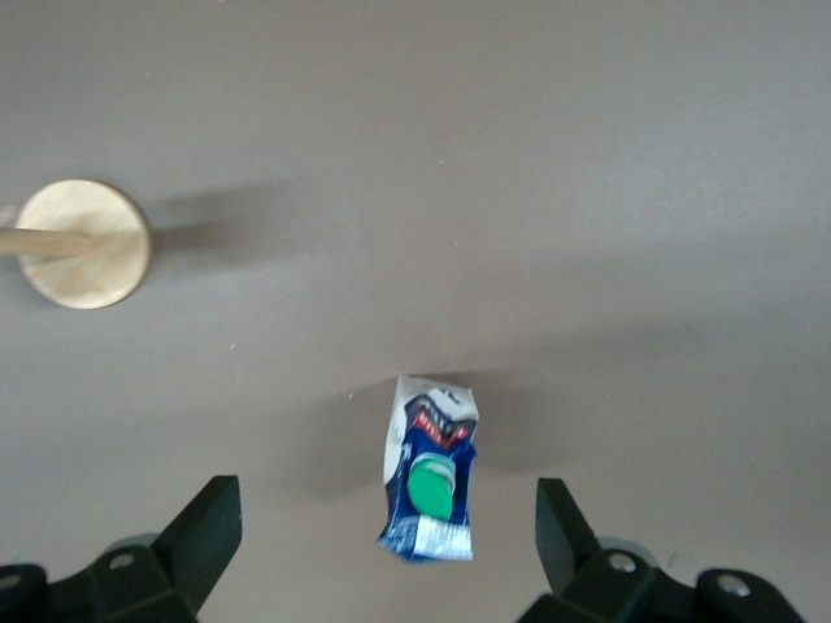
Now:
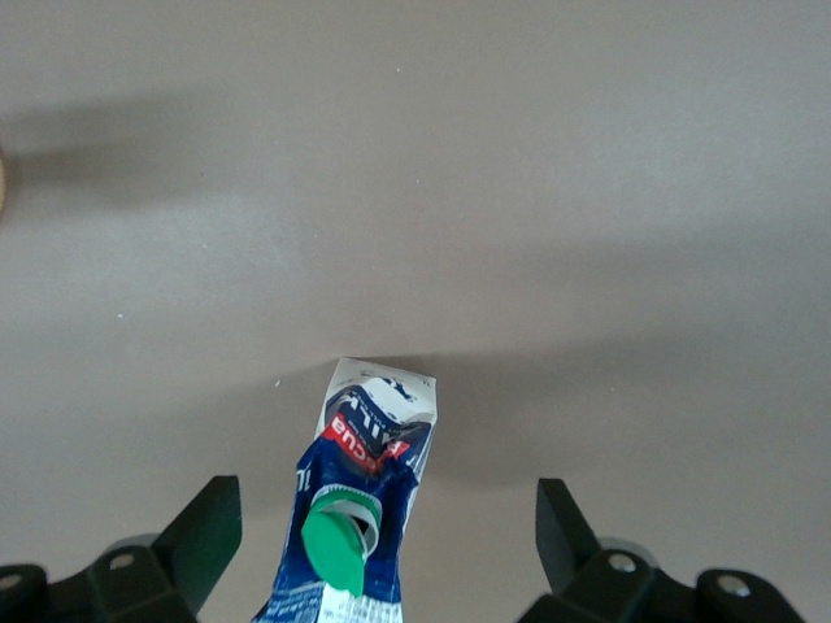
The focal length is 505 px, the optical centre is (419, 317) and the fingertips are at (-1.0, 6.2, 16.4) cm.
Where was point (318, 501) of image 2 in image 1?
[417, 465]
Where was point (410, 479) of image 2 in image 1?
[472, 451]
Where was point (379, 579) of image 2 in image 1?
[457, 513]
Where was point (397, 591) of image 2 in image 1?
[467, 520]
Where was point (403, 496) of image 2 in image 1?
[468, 462]
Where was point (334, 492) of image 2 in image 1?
[427, 457]
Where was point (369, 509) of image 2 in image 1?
[449, 467]
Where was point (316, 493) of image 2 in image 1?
[414, 461]
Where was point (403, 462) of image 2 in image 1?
[466, 441]
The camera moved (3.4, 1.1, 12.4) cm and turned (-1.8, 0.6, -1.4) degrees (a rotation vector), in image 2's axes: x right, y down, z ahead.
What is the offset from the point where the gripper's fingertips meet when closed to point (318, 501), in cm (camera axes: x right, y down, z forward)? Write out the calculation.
Match in image 1: (417, 465)
Lens distortion: small
With the camera's turn undone = (417, 465) rotated by (1.8, -0.6, 1.4) degrees = (408, 448)
Parallax in x = 408 - 318 = 90 px
Pixels from centre = 408 - 419 = -11 px
Depth = (focal length · move right - pixels from centre · move ahead) / parallax = (505 · 3.4 - (-11) · 12.4) / 90 = (1717 - (-136.4)) / 90 = 1853.4 / 90 = 20.6 cm
Right of the camera = (x - centre x) · depth / focal length = (318 - 419) · 20.6 / 505 = -4.1 cm
Down from the camera = (y - centre y) · depth / focal length = (501 - 317) · 20.6 / 505 = 7.5 cm
From the fingertips = (right, down, depth) - fingertips = (-4.1, 7.5, 20.6) - (-1.0, 6.2, 16.4) = (-3.1, 1.3, 4.2) cm
Would the fingertips close on that exact spot? no
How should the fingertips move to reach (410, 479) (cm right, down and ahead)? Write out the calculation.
Match in image 1: (472, 451)
Lens distortion: small
With the camera's turn undone = (472, 451) rotated by (1.8, -0.6, 1.4) degrees = (463, 435)
Parallax in x = 463 - 410 = 53 px
Pixels from centre = 463 - 419 = 44 px
Depth = (focal length · move right - pixels from centre · move ahead) / parallax = (505 · 3.4 - 44 · 12.4) / 53 = (1717 - 545.6) / 53 = 1171.4 / 53 = 22.1 cm
Right of the camera = (x - centre x) · depth / focal length = (410 - 419) · 22.1 / 505 = -0.4 cm
Down from the camera = (y - centre y) · depth / focal length = (479 - 317) · 22.1 / 505 = 7.1 cm
From the fingertips = (right, down, depth) - fingertips = (-0.4, 7.1, 22.1) - (-1.0, 6.2, 16.4) = (0.6, 0.9, 5.7) cm
Would the fingertips close on that exact spot? no
